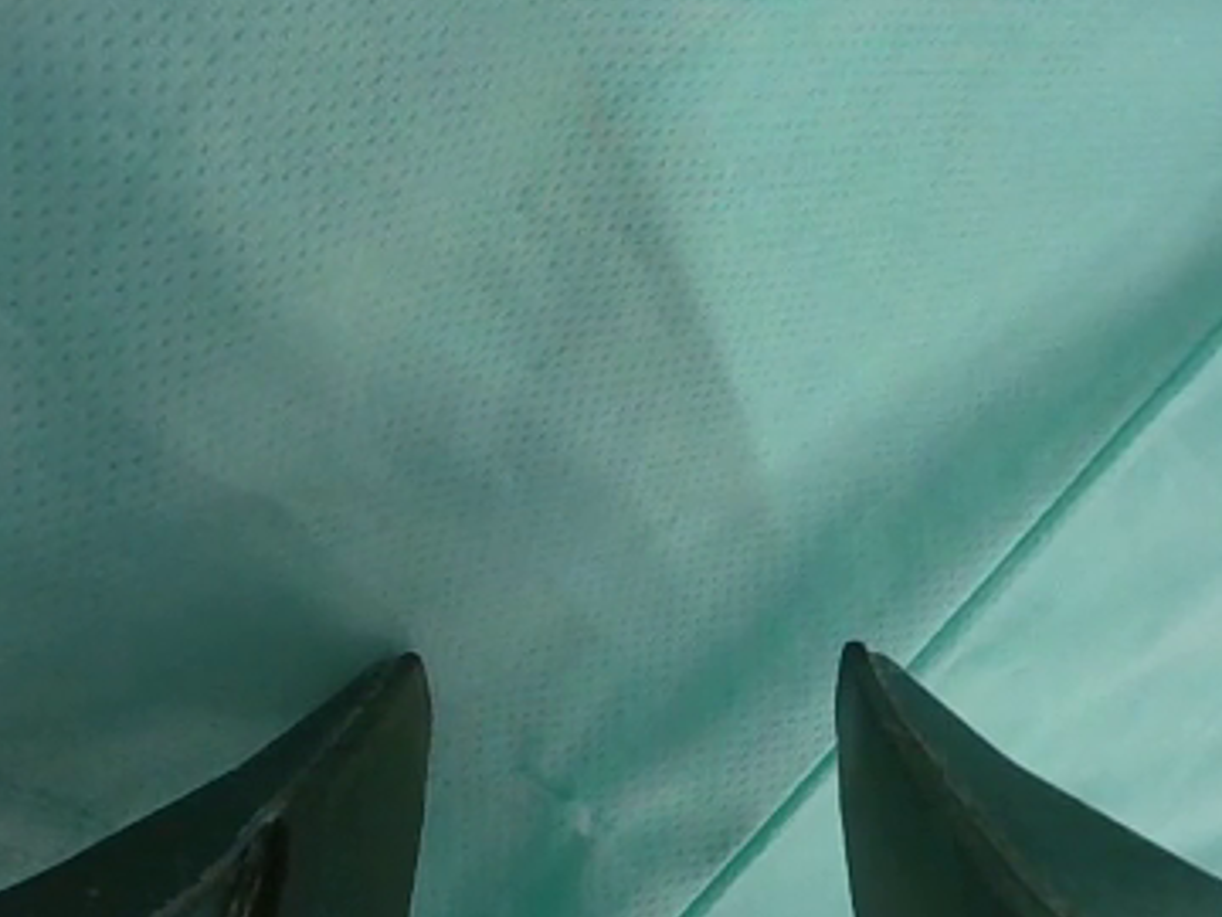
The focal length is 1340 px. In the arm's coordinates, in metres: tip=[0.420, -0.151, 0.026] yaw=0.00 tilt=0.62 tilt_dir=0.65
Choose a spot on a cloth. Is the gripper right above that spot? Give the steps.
Cloth: pixel (585, 202)
Going straight down, the gripper lands at: (559, 612)
Offset right in the image ≈ 0.004 m
Offset up in the image ≈ 0.050 m
Image right, in the arm's axes = (cos(yaw), sin(yaw)) = (cos(0.00), sin(0.00)) = (1.000, 0.000)
Image up, in the arm's axes = (-sin(yaw), cos(yaw)) = (0.000, 1.000)
Move = offset right × image right + offset up × image up = 0.004 × (1.000, 0.000) + 0.050 × (0.000, 1.000) = (0.004, 0.050) m
New position = tip + move = (0.420, -0.151) + (0.004, 0.050) = (0.424, -0.101) m
Length of the move = √(0.004² + 0.050²) = 0.050 m
Lined up (within 0.02 m)? 0.050 ≥ 0.02, so no
